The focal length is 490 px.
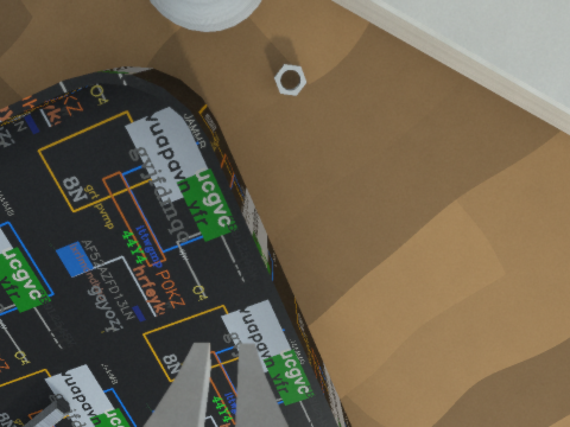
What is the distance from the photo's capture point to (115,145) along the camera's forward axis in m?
0.173

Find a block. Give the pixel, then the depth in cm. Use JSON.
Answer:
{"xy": [531, 56], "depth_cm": 13.3}

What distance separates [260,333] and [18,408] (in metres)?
0.116

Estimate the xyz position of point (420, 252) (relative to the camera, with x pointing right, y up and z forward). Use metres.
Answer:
(0.053, -0.015, 0.195)

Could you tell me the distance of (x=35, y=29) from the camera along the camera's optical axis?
16.1 cm

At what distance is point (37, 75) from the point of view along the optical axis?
166 mm

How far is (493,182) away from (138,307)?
0.146 meters

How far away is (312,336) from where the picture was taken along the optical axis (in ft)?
0.677

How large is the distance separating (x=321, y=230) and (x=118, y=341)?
97 mm

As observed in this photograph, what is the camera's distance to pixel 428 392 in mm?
218

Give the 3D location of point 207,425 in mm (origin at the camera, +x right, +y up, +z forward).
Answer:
(-35, -95, 217)

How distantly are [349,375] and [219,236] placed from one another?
0.086 meters

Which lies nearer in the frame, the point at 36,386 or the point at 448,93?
the point at 448,93

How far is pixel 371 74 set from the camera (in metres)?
0.171

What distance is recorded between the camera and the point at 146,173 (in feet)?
0.579

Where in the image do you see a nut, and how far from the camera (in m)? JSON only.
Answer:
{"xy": [298, 87], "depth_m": 0.167}

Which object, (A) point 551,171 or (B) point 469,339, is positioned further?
(B) point 469,339

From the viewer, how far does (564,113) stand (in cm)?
14.2
